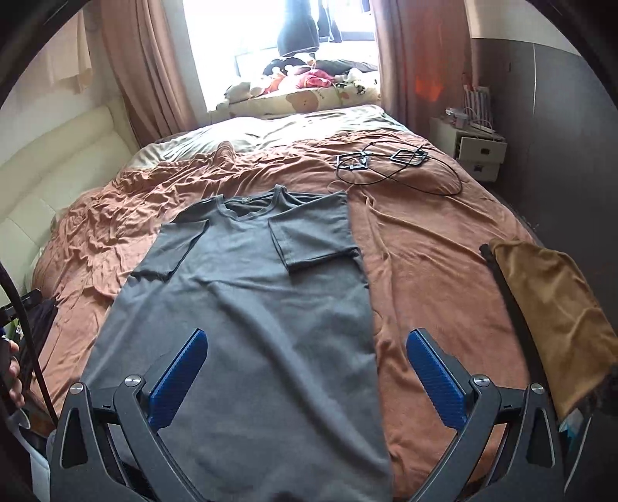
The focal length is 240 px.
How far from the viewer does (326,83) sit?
133.2 centimetres

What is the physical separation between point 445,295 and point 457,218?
25.0 cm

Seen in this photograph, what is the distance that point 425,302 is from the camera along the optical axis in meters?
0.35

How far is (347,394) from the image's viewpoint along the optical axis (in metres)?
0.27

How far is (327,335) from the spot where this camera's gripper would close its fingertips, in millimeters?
222

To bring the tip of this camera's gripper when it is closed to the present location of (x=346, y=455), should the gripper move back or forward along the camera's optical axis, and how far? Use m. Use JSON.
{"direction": "forward", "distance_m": 0.081}

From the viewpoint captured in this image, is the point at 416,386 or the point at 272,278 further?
the point at 272,278

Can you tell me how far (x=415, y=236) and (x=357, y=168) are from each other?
0.958 ft

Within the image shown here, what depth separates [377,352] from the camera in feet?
1.00

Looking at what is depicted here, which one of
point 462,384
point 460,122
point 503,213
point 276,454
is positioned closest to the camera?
point 462,384

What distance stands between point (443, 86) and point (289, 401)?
189.5cm

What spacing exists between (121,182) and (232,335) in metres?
1.07

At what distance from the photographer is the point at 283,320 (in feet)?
1.20

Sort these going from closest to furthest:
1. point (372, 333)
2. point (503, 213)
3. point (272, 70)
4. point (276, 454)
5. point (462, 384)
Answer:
point (462, 384) < point (276, 454) < point (372, 333) < point (503, 213) < point (272, 70)

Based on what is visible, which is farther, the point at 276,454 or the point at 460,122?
the point at 460,122

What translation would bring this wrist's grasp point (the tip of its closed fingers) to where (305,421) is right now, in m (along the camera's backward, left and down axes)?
(-0.122, 0.002, 0.166)

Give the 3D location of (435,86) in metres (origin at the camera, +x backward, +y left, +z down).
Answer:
(-1.133, -0.885, -1.185)

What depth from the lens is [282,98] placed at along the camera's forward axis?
1352 mm

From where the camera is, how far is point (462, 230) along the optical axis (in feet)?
1.52

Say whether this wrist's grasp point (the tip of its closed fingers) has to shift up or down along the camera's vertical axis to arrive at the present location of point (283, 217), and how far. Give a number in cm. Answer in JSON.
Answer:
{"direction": "up", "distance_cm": 13.2}

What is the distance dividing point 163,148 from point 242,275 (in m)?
1.16

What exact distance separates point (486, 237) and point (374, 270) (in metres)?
0.31

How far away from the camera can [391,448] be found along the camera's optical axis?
210mm

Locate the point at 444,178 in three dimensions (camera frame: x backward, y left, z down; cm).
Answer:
(-57.2, -39.5, -23.2)

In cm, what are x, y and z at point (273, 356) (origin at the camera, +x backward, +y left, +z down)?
(-32.6, 4.6, 14.0)

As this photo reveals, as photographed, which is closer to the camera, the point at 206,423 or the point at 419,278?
the point at 206,423

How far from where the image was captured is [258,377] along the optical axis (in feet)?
1.00
